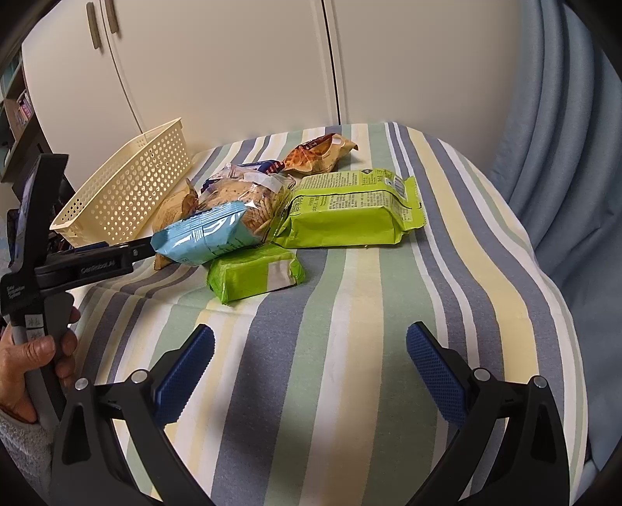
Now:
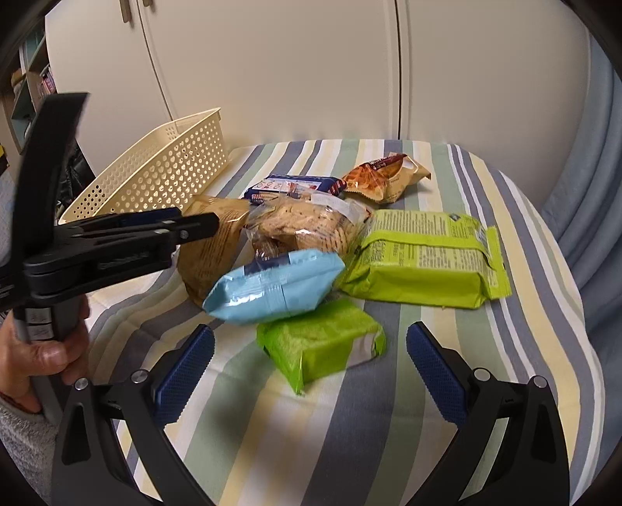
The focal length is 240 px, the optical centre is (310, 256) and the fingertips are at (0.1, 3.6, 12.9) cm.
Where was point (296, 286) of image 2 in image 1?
[212, 226]
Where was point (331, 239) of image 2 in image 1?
[258, 209]
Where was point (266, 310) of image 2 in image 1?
[191, 245]
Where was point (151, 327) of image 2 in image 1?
[128, 289]
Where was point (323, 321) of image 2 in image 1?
[249, 256]
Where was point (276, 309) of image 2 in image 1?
[198, 244]
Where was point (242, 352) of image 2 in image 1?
[194, 291]
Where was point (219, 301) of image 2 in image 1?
[164, 241]
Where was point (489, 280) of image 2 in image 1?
[403, 216]
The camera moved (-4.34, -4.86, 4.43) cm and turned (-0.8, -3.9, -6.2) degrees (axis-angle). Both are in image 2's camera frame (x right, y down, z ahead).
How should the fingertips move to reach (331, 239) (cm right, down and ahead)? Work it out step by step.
Match in image 1: (258, 209)
Lens distortion: small
Corrected for the turn = (258, 209) rotated by (0.8, 3.9, 6.2) degrees = (280, 202)
Disparity in x = 280 - 331 = -51 px
Pixels from centre = 280 - 310 = -30 px
Depth = (focal length × move right - pixels from centre × move ahead) / disparity = (240 × (-4.34) - (-30) × 4.43) / (-51) = (-1041.6 - (-132.9)) / (-51) = -908.7 / (-51) = 17.8 cm
Right of the camera = (x - centre x) × depth / focal length = (331 - 310) × 17.8 / 240 = 1.6 cm
Down from the camera = (y - centre y) × depth / focal length = (239 - 256) × 17.8 / 240 = -1.3 cm
From the fingertips = (right, down, depth) - fingertips = (1.6, -1.3, 17.8) - (0.1, 3.6, 12.9) = (1.5, -4.9, 4.9) cm
Would closing now pinch that exact spot? no
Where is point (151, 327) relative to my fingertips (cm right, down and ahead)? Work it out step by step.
Match in image 1: (128, 289)
Lens distortion: too large to triangulate
Estimated depth ≈ 15.9 cm
Right of the camera ≈ -13.1 cm
Down from the camera ≈ 5.9 cm
From the fingertips = (right, down, depth) - fingertips = (-13.1, 5.9, 15.9) - (0.1, 3.6, 12.9) = (-13.2, 2.3, 3.0) cm
Would closing now pinch that exact spot? no
